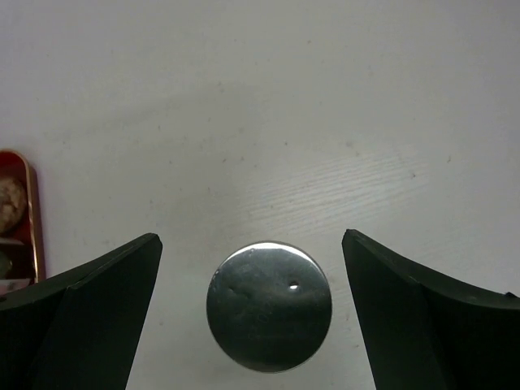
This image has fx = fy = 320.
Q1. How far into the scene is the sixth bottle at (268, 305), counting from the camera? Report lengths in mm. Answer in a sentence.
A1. The distance from the camera to the sixth bottle at (268, 305) is 139 mm.

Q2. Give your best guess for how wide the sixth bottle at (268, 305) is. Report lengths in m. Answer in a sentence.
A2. Side to side, the width of the sixth bottle at (268, 305) is about 0.055 m.

